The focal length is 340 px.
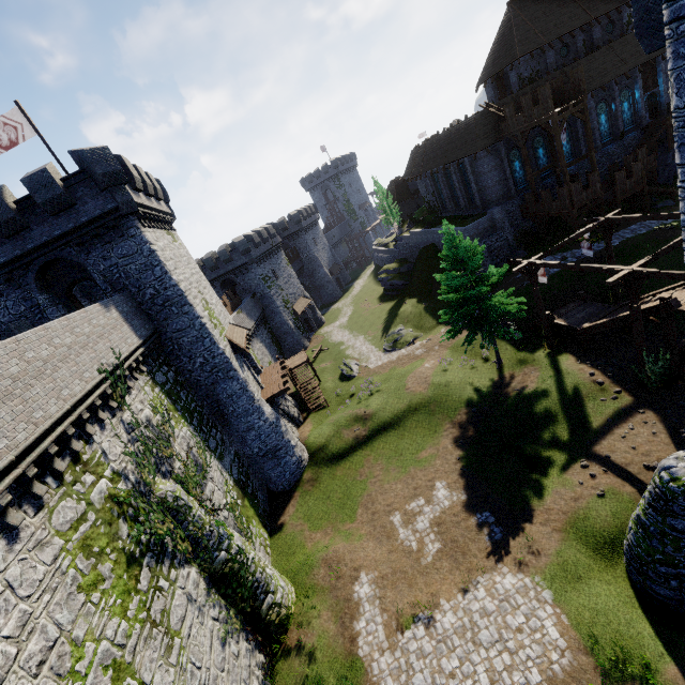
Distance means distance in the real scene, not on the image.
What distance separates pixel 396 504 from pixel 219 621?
10152 mm

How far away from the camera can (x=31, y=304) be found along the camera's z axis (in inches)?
738

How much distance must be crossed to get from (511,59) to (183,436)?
46.6 m

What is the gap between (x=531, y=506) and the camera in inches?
618

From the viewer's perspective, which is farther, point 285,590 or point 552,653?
point 285,590

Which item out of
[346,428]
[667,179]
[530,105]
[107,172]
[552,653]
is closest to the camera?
[552,653]

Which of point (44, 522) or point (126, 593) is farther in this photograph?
point (126, 593)

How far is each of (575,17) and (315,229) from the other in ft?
146

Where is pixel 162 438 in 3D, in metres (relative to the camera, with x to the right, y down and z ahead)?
(-7.97, 4.23, 15.14)

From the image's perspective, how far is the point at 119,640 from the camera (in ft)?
29.2

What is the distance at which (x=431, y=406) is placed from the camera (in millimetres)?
24875

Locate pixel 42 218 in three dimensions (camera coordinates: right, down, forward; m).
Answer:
(-15.27, -6.29, 17.42)

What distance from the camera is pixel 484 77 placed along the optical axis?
131 ft

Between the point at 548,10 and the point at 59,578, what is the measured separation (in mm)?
56825

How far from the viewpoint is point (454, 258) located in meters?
22.3

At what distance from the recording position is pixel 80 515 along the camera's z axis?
9781 mm

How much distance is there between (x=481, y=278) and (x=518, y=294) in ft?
34.0

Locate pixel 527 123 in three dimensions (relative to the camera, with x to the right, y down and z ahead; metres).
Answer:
(16.12, -19.11, 29.91)

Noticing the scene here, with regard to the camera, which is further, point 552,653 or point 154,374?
point 154,374

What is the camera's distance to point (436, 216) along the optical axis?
47.4 m

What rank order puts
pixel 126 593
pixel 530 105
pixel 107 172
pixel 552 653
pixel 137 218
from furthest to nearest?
pixel 530 105
pixel 137 218
pixel 107 172
pixel 552 653
pixel 126 593

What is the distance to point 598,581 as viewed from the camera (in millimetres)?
12344

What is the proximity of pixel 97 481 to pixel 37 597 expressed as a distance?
12.1 ft
